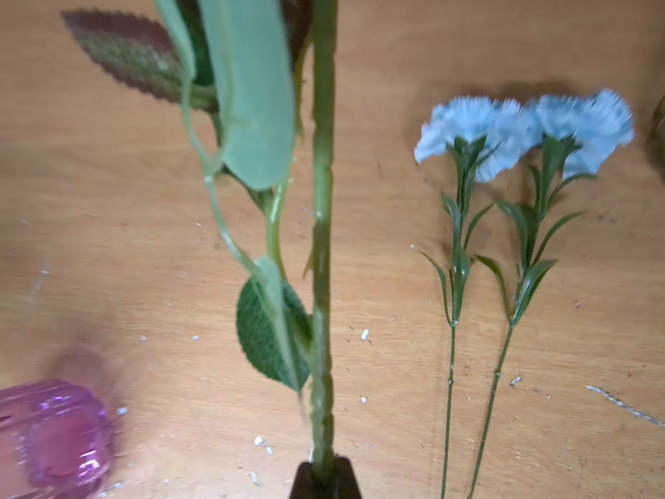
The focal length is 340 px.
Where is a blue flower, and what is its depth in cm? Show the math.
Pixel: (471, 117)
Opposite edges: (430, 120), (528, 150)
Size in pixels = √((528 − 430)² + (150 − 120)²) = 102 px
Physical size ≈ 7.1 cm
Distance = focal length × physical size ÷ size in pixels = 340 × 7.1 ÷ 102 = 23.7 cm
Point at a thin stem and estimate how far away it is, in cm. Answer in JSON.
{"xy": [451, 324], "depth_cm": 24.6}
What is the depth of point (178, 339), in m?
0.284
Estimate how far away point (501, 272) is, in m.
0.254
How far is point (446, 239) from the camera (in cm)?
26.4
